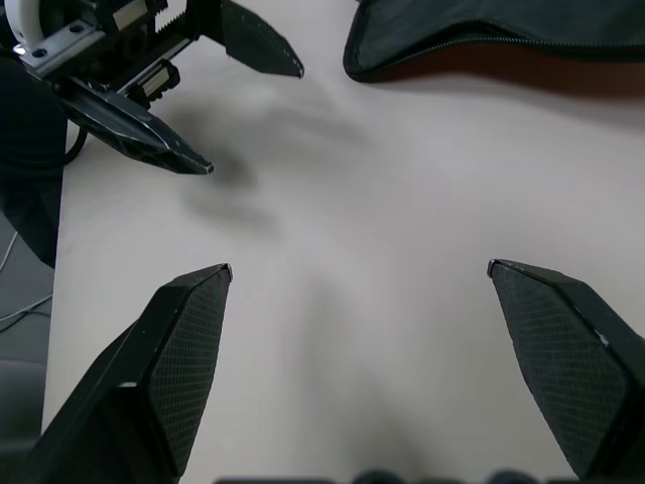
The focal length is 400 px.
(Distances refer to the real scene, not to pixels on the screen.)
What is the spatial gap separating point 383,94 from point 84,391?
0.23 meters

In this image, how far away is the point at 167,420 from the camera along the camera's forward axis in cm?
6.4

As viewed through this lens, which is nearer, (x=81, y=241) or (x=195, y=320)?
(x=195, y=320)

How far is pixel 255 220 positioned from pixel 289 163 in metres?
0.04

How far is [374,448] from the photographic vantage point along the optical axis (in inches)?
4.95

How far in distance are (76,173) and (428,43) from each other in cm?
23.2

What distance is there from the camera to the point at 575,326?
69 mm

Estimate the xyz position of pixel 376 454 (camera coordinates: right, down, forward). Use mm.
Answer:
(19, 67, 124)

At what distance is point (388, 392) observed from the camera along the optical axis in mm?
134

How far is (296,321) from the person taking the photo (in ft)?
0.52

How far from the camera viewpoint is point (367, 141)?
0.22m

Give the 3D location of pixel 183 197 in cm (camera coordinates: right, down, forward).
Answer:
(-7.4, -2.5, 22.0)

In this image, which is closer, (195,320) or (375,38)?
(195,320)

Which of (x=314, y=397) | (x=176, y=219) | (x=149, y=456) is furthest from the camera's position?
(x=176, y=219)

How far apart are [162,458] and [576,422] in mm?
72

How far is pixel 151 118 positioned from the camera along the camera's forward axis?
166mm

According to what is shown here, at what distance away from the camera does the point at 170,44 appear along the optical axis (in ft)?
0.69

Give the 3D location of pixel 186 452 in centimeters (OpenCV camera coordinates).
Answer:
(-2.4, 3.9, 7.2)

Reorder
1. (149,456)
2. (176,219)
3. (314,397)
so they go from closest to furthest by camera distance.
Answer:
(149,456) → (314,397) → (176,219)

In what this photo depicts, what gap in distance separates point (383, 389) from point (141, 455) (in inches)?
3.54

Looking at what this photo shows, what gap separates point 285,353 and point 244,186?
103mm

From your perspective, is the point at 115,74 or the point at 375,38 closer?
the point at 115,74

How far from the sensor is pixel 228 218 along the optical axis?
7.98 inches
